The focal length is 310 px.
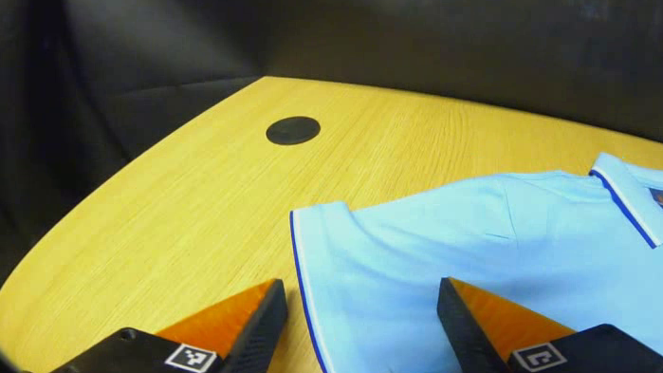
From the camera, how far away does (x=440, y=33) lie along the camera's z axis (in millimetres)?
247

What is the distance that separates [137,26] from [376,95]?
1.223 feet

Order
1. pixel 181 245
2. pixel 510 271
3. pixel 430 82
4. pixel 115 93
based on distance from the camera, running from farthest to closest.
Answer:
pixel 115 93, pixel 430 82, pixel 181 245, pixel 510 271

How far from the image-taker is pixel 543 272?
13.1 centimetres

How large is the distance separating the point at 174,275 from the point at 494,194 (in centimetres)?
20.9

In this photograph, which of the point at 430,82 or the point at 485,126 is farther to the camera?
the point at 430,82

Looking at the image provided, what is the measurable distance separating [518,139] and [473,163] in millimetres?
68

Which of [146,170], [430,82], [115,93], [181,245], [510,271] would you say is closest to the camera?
[510,271]

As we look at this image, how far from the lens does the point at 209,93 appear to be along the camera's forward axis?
0.389m

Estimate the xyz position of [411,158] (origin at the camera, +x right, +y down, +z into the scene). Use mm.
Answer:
(61, -24, 226)

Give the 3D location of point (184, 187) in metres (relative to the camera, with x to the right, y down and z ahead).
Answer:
(-0.114, 0.003, 0.217)

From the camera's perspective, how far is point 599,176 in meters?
0.176

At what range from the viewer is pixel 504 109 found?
0.907 feet

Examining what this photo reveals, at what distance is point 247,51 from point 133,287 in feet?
1.060

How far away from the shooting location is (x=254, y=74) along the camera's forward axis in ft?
1.203

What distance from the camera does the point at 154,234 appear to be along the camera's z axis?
0.591ft

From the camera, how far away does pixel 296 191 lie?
0.678 ft

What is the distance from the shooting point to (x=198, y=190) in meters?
0.213

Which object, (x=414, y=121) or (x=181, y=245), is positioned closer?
(x=181, y=245)

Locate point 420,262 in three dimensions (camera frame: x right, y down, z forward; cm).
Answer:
(4.6, 4.7, 15.2)

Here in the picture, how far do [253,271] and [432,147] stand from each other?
171 mm

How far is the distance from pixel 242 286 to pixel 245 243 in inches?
1.26

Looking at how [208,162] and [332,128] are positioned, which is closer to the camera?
[208,162]
